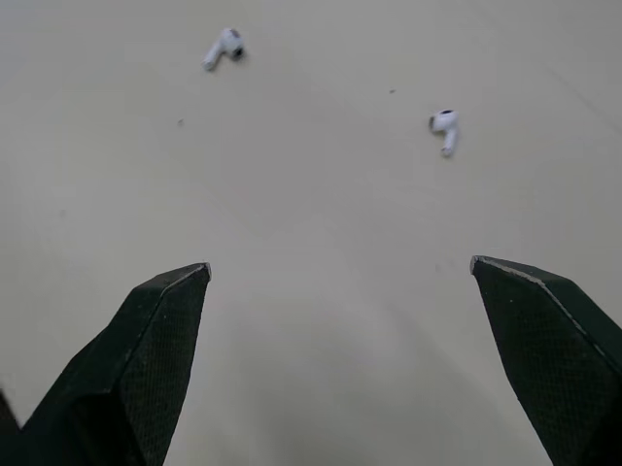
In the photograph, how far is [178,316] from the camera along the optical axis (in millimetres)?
79

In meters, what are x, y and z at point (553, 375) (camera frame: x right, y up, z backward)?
(0.044, -0.026, -0.068)

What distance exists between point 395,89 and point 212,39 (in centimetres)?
12.6

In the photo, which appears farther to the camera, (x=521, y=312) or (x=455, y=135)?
(x=455, y=135)

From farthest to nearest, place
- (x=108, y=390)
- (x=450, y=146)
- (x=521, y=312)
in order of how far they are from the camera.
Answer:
(x=450, y=146)
(x=521, y=312)
(x=108, y=390)

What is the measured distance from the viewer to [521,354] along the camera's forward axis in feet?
0.260

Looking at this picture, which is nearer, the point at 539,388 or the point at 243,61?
the point at 539,388

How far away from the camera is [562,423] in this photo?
67 mm

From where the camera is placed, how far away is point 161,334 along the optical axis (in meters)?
0.071

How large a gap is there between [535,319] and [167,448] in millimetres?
76

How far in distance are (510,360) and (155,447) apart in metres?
0.075

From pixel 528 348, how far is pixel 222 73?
0.230 m

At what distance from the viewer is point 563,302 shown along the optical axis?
0.069 meters

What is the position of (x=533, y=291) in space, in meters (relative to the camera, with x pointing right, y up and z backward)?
(0.044, -0.012, -0.076)

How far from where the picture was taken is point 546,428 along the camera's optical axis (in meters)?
0.071

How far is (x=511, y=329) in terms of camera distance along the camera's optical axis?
0.274 feet

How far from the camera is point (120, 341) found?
62 mm

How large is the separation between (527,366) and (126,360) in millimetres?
76

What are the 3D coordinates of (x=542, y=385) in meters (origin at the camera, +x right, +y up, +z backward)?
(0.044, -0.029, -0.072)

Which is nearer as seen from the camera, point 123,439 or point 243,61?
point 123,439

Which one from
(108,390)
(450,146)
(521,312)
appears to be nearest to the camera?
(108,390)

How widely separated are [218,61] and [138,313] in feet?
0.716

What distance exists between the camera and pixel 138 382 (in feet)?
0.202
